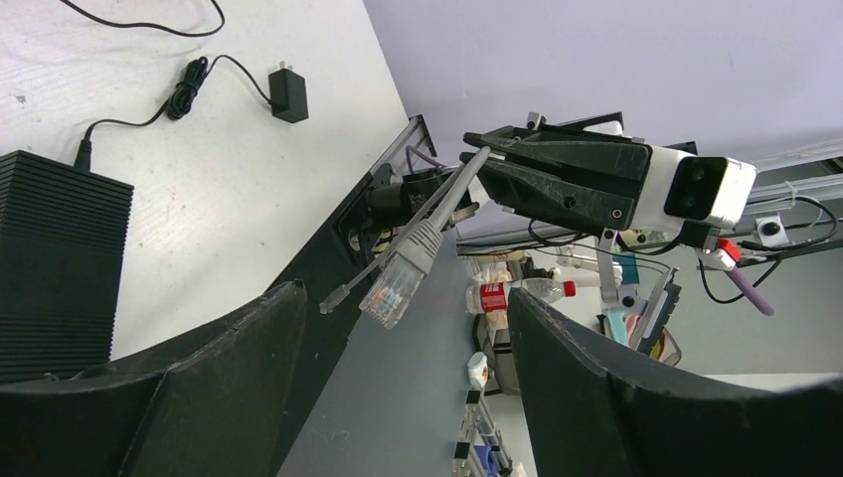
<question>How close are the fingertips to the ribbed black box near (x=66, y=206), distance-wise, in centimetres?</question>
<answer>around 24.0 centimetres</answer>
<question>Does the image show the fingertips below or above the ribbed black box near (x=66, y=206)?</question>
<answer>below</answer>
